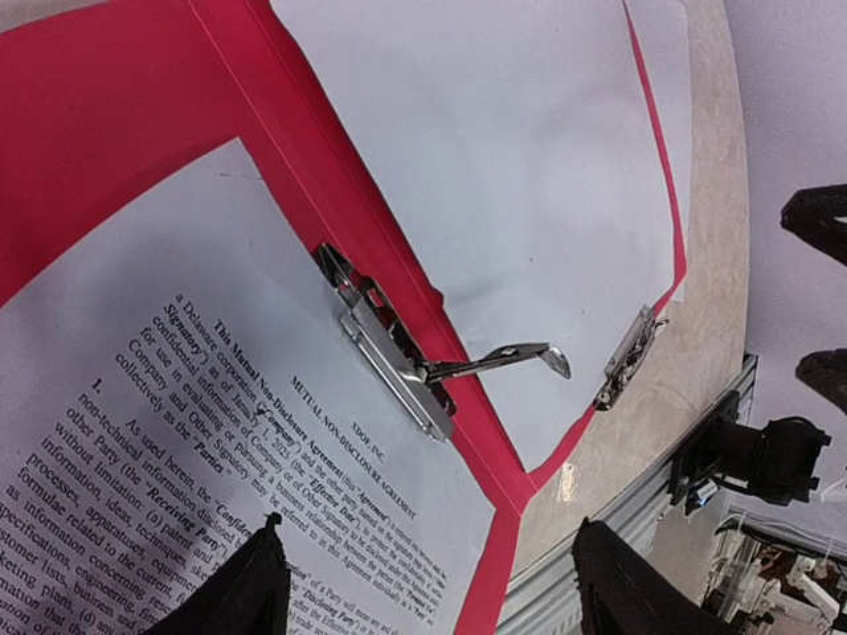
Query: Figure out the distance from the fingertips to the metal lever clip at (x=385, y=352).
(a) 0.087 meters (b) 0.042 meters (c) 0.010 meters (d) 0.020 meters
Result: (a)
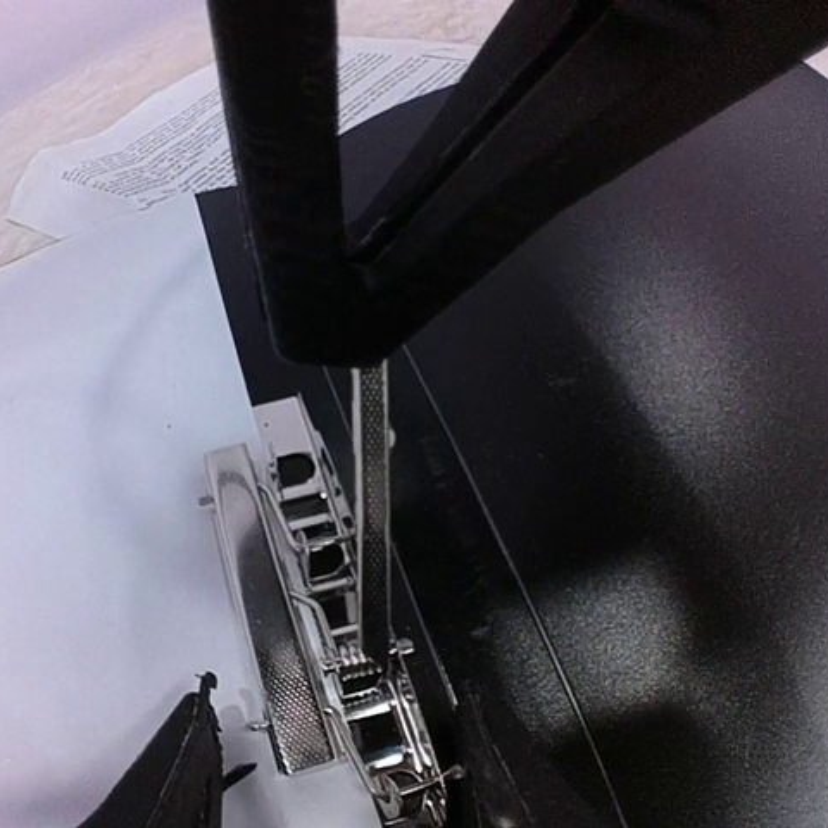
Query: Figure out the distance from the fingertips to the shiny metal clip at (x=287, y=637).
(a) 0.019 meters (b) 0.039 meters (c) 0.170 meters (d) 0.081 meters
Result: (a)
